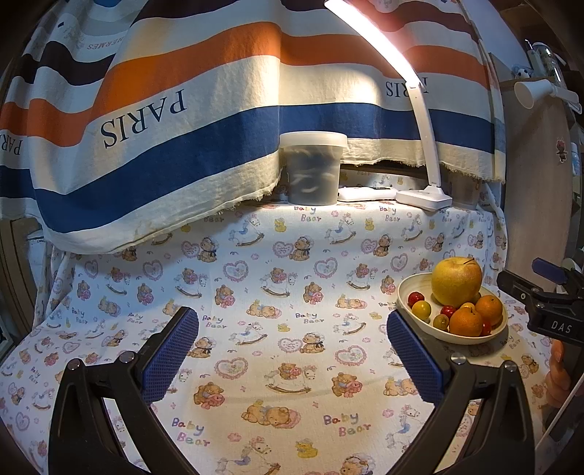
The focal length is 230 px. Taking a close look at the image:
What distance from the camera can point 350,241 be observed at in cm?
32.3

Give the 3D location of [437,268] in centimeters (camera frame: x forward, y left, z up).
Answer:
(29.2, -22.7, -3.7)

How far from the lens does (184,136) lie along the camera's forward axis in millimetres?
227

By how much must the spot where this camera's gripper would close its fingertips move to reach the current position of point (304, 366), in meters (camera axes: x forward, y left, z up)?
(0.081, -0.015, -0.094)

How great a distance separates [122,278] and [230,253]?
189 mm

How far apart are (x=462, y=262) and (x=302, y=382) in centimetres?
28.8

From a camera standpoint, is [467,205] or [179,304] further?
[467,205]

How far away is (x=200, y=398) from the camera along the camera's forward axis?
6.35 inches

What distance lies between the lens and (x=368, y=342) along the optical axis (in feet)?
0.794

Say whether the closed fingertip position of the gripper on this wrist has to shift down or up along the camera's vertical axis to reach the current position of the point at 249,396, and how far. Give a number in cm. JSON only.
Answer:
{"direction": "down", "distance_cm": 10.7}

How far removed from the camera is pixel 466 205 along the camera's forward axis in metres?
0.368

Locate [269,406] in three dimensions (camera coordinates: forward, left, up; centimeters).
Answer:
(16.1, 1.9, -14.5)

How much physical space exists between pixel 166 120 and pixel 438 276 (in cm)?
43.2

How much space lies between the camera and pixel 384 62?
0.298 meters

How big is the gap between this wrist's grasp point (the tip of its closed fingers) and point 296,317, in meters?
0.184

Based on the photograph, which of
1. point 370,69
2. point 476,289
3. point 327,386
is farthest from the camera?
point 370,69

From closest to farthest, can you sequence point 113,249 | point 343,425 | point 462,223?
1. point 343,425
2. point 113,249
3. point 462,223

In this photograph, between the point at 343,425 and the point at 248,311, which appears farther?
the point at 248,311

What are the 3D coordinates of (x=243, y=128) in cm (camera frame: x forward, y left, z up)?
(23.6, 5.6, 13.7)

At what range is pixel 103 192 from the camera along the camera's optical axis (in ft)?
0.684

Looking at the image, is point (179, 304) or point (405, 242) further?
point (405, 242)

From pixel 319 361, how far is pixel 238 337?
0.347 ft

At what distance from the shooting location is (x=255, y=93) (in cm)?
22.8

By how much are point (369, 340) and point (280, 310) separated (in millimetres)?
134

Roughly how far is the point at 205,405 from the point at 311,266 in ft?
0.769

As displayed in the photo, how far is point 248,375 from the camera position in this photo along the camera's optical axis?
0.650 feet

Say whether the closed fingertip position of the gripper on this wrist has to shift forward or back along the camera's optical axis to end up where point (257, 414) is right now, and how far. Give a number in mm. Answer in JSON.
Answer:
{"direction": "forward", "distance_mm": 21}
